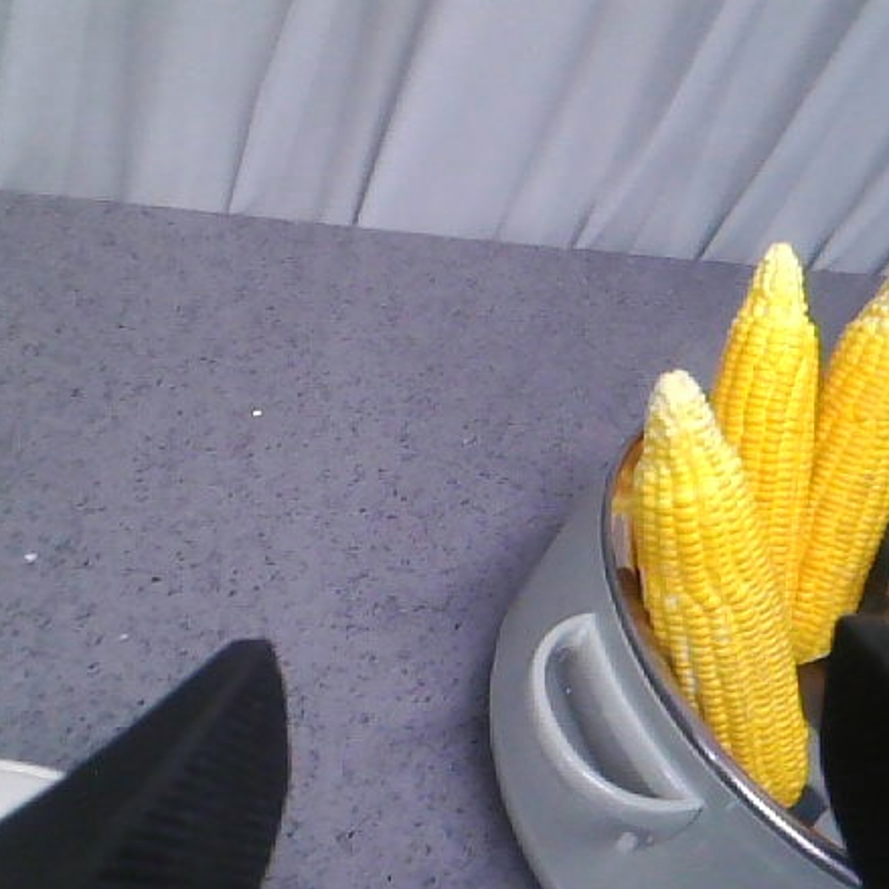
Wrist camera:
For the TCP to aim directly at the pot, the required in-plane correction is 4.2 cm right and 17.0 cm down.
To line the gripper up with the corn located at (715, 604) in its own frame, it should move 5.7 cm right and 9.7 cm down.
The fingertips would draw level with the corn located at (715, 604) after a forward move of 18.1 cm.
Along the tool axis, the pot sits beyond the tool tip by 14.4 cm.
